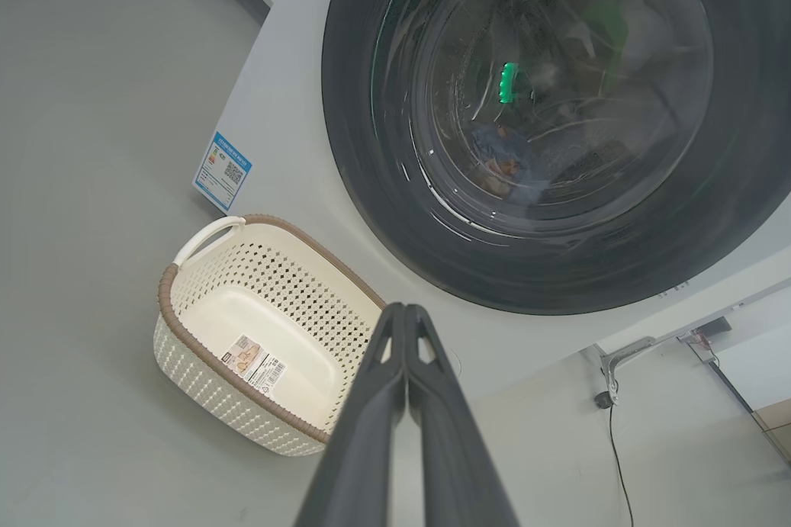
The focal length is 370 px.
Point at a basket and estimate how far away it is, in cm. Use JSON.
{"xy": [213, 286], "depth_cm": 51.0}
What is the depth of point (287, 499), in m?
0.448
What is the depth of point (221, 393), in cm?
37.3
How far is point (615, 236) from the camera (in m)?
0.407
